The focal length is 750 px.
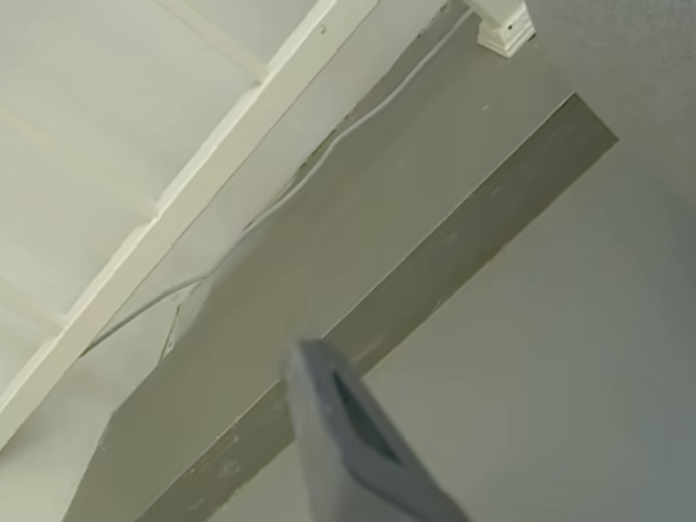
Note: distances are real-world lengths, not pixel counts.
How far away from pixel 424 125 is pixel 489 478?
42.1 cm

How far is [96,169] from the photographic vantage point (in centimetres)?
82.1

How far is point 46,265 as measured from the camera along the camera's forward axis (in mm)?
1084

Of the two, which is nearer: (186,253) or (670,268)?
(670,268)

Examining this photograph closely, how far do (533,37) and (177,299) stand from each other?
0.608m

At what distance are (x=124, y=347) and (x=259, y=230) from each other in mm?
293

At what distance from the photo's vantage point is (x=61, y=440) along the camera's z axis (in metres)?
1.058

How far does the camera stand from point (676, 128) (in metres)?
0.425

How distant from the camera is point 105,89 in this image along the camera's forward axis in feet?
3.365

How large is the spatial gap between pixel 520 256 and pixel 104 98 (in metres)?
0.592

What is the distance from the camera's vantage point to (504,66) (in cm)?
87.9

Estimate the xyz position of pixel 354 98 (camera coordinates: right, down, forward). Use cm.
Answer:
(0.4, -22.4, 108.8)

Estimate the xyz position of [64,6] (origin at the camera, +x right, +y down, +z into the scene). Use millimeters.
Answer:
(-369, -346, 956)

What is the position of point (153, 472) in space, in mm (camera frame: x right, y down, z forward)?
(-243, 275, 930)

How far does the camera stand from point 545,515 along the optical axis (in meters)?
0.637

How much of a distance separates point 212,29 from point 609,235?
42.4 centimetres

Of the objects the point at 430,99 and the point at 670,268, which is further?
the point at 430,99

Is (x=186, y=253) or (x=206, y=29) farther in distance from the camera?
(x=186, y=253)

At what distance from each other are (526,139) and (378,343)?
0.250 meters

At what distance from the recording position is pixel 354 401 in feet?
0.331

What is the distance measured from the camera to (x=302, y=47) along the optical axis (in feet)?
2.678
